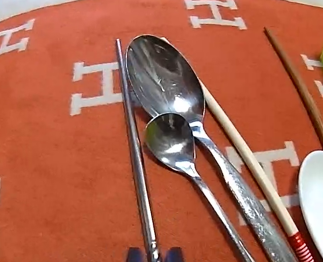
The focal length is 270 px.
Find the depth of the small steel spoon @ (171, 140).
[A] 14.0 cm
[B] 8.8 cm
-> [A] 14.0 cm
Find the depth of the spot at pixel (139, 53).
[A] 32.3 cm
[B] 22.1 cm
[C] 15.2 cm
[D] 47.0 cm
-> [C] 15.2 cm
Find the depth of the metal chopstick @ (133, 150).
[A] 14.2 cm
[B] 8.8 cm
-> [A] 14.2 cm
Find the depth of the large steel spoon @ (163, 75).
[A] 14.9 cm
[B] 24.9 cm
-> [A] 14.9 cm
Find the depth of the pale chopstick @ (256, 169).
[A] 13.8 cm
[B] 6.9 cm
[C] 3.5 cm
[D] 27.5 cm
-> [A] 13.8 cm
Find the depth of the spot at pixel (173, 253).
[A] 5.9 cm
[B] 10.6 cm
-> [B] 10.6 cm
